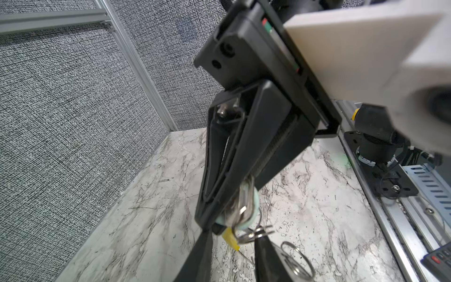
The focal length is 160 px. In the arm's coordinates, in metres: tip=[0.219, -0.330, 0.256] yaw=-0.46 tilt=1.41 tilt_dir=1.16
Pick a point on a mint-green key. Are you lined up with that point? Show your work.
Mint-green key: pixel (255, 209)
Going straight down, the gripper lands at: (231, 236)
Error right in the picture ~ 0.019 m
Error up in the picture ~ -0.002 m
Picture right, in the arm's axes = (cos(yaw), sin(yaw)) = (cos(-0.46), sin(-0.46)) = (0.896, -0.444)
Picture up, in the arm's axes = (-sin(yaw), cos(yaw)) = (0.444, 0.896)
Move = error right * picture right + error up * picture up = 0.019 * (0.896, -0.444) + (-0.002) * (0.444, 0.896) = (0.016, -0.010) m
Target = tip + move = (0.219, -0.330) + (0.016, -0.010) = (0.235, -0.340) m
Distance to move = sqrt(0.016**2 + (-0.010)**2) = 0.019 m
Lined up (within 0.02 m)? 0.019 < 0.02, so yes
